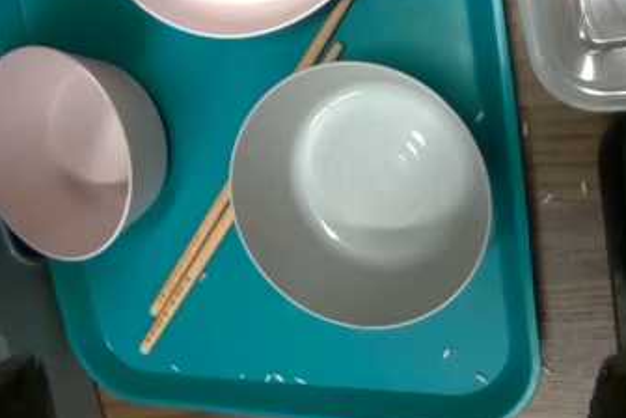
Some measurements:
how much to nudge the hand left or right for the chopstick located at <218, 222>
Options: left 59 mm | right 59 mm

left 59 mm

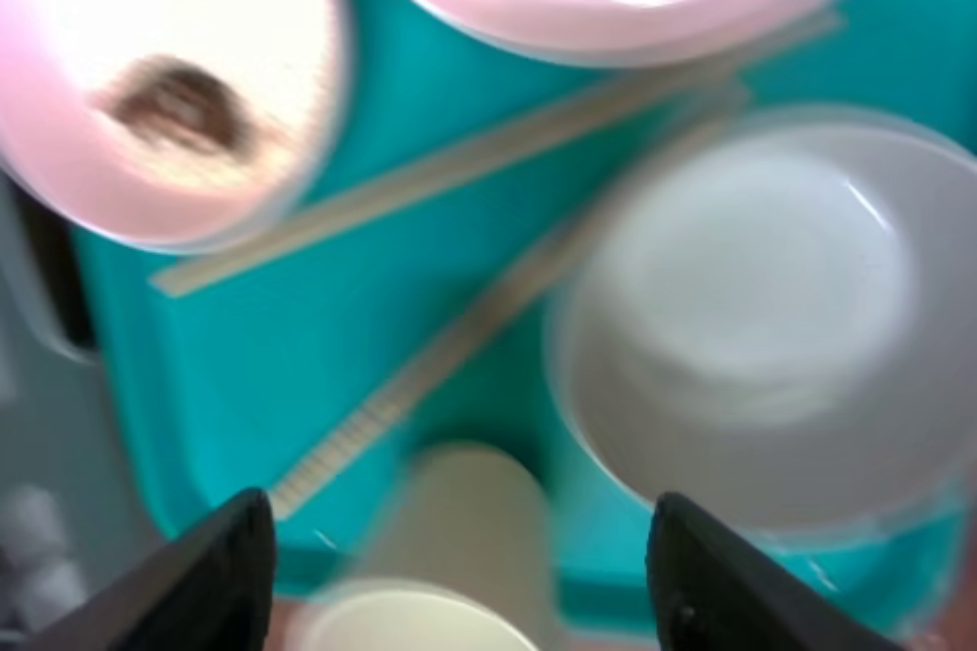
how much to nudge the hand left or right for the bowl located at <809, 323>
Options: right 112 mm | left 112 mm

right 112 mm

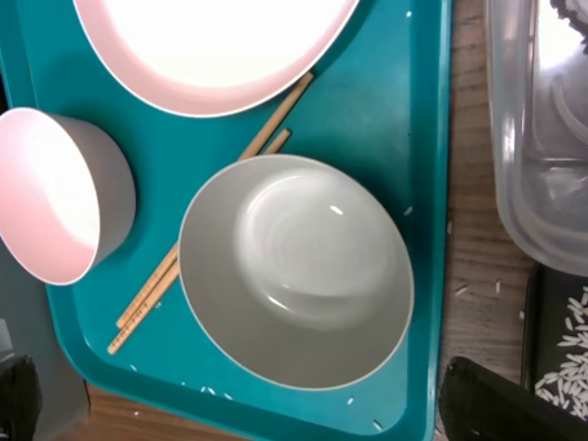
how much to nudge the hand left or right for the chopstick located at <166, 273>
Options: right 52 mm | left 52 mm

left 52 mm

